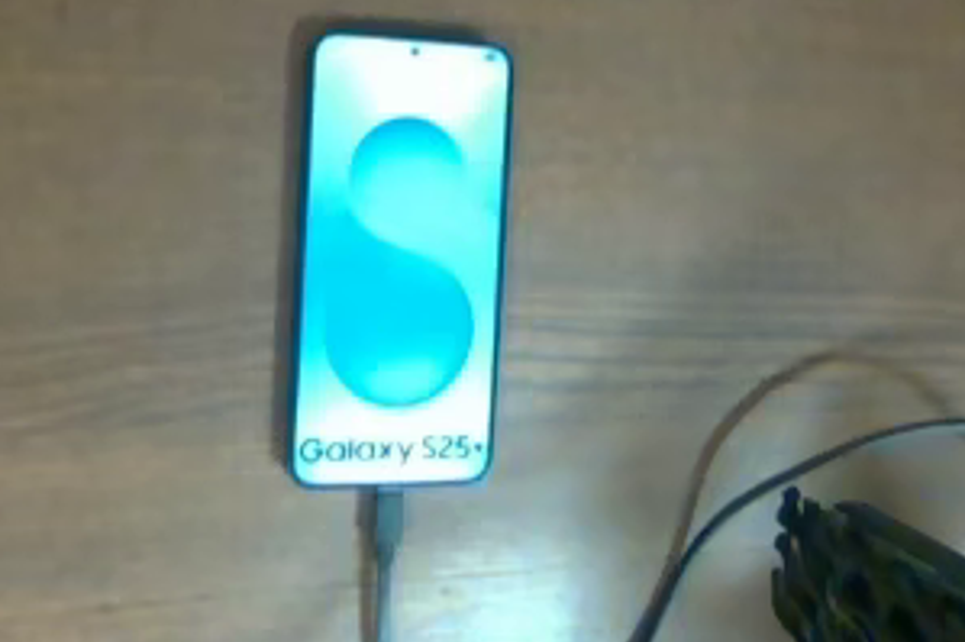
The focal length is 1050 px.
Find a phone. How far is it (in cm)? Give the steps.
Location: (408, 124)
Edge pixels: (387, 486), (412, 35)
Size in the image = √((412 − 387)² + (486 − 35)²) = 452 px
Actual size ≈ 15.9 cm
Distance from the camera = focal length × actual size ÷ size in the image = 1050 × 15.9 ÷ 452 = 36.9 cm
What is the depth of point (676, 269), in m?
0.410
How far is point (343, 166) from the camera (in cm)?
36.3
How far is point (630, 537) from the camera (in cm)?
40.6
